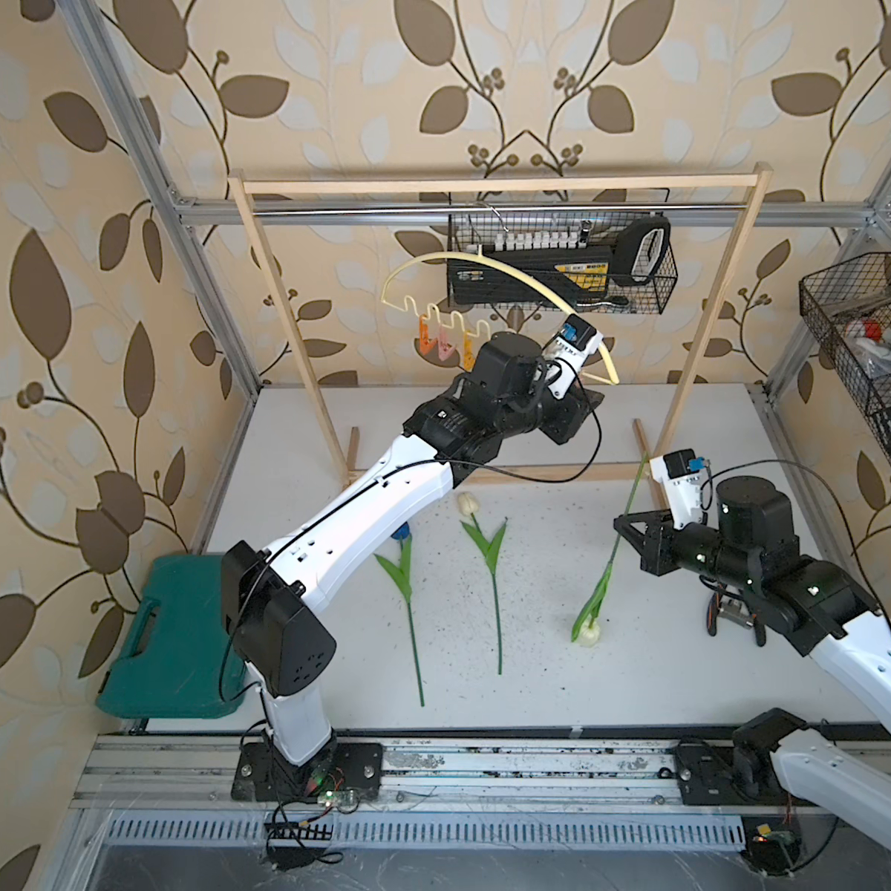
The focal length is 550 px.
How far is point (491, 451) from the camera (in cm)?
56.7
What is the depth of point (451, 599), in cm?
92.6
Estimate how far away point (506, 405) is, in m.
0.595
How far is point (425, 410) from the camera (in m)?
0.554
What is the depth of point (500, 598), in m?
0.923
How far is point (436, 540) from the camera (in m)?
0.997
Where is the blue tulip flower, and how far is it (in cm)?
(403, 575), 93.3 cm
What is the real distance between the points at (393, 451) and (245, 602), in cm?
19.1
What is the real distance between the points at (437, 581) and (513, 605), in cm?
13.6
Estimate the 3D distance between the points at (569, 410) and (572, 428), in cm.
2.2
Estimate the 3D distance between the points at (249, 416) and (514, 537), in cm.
67.2
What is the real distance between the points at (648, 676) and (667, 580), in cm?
27.1
